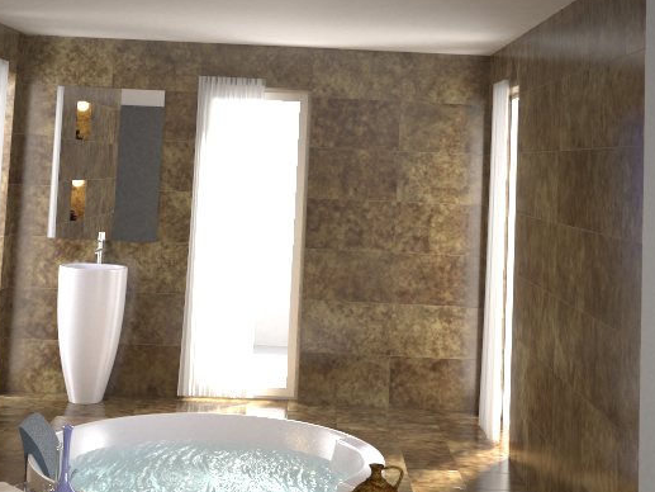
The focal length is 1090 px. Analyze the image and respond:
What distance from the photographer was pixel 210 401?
25.9 feet

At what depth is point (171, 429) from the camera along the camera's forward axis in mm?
6475

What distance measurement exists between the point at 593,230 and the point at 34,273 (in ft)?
14.7

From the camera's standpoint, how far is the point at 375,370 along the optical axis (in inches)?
312

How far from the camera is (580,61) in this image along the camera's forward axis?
4994mm

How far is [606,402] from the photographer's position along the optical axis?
4534 mm

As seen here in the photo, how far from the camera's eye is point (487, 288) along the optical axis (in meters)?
7.38

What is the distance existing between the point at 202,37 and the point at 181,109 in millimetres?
607

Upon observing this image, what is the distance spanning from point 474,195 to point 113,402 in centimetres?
286

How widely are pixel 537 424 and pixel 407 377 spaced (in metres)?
2.10

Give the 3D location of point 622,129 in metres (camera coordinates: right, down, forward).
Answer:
(1.16, -0.46, 4.29)

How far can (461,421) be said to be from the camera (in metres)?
7.63

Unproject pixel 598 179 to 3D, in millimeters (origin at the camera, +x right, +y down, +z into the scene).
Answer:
(1150, -285, 4664)

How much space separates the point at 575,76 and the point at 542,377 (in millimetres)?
1598

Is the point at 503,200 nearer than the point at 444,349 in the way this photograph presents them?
Yes

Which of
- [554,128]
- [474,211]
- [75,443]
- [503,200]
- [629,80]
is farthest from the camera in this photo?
[474,211]

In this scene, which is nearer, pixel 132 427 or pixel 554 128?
pixel 554 128

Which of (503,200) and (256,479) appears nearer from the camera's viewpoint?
(256,479)

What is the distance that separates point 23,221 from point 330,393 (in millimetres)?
2475

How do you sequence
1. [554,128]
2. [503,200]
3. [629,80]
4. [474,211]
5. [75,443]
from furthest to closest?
[474,211]
[503,200]
[75,443]
[554,128]
[629,80]

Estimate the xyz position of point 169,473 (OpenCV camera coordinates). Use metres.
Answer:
(-0.80, 1.12, 5.78)

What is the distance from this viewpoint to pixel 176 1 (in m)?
5.77

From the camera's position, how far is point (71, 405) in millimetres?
7571
